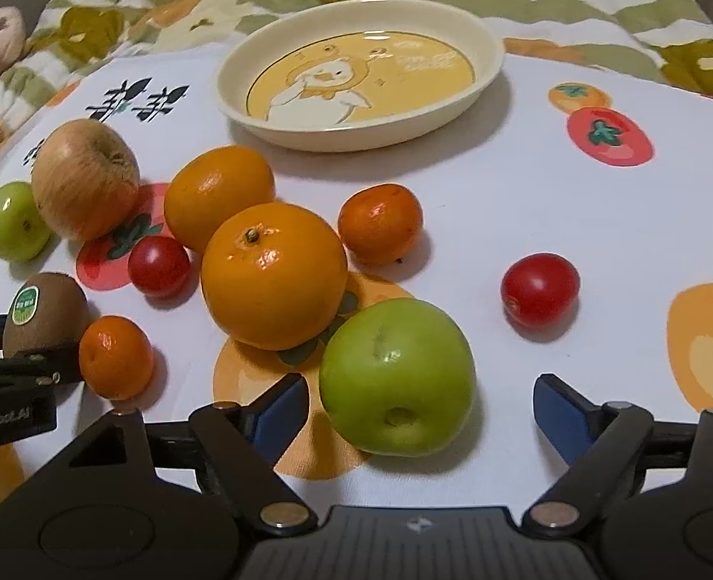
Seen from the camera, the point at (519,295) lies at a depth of 17.2 cm.
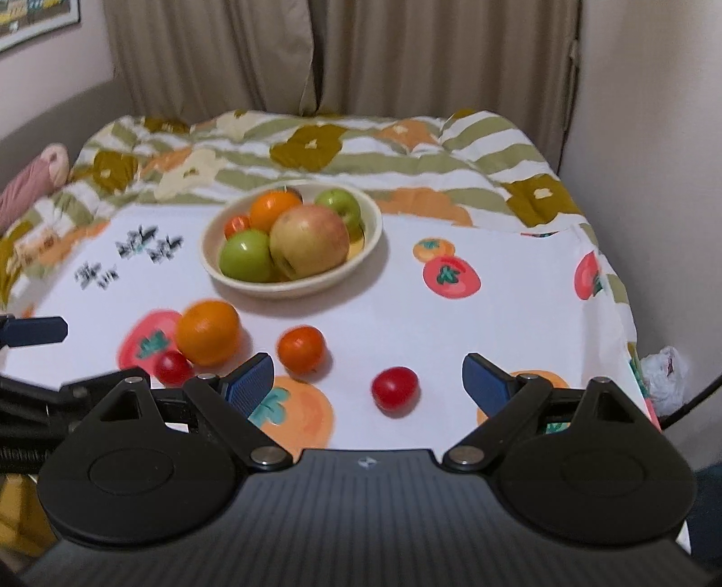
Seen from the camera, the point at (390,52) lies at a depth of 110.0 cm.
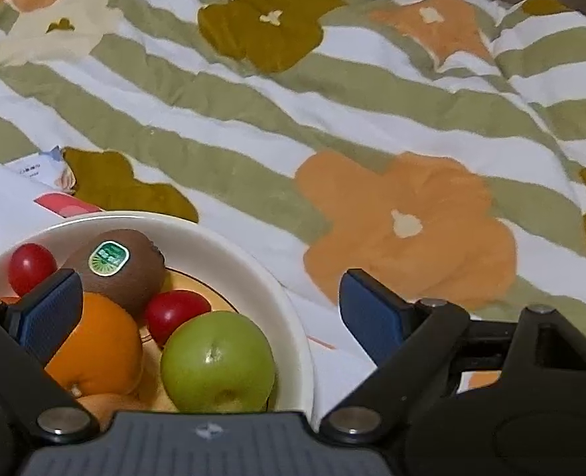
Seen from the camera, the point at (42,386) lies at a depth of 6.4 cm.
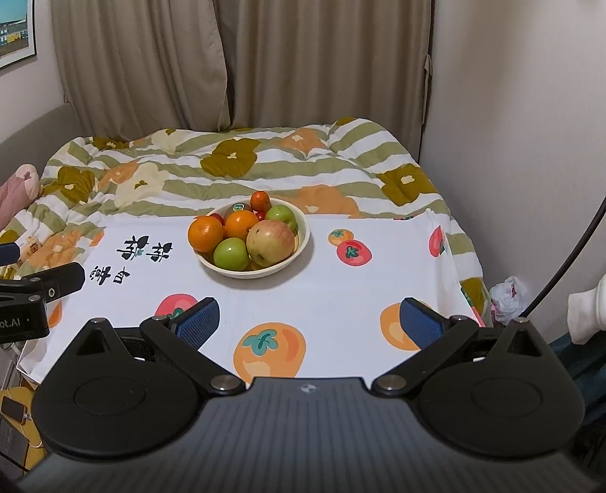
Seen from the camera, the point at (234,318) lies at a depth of 37.0 cm.
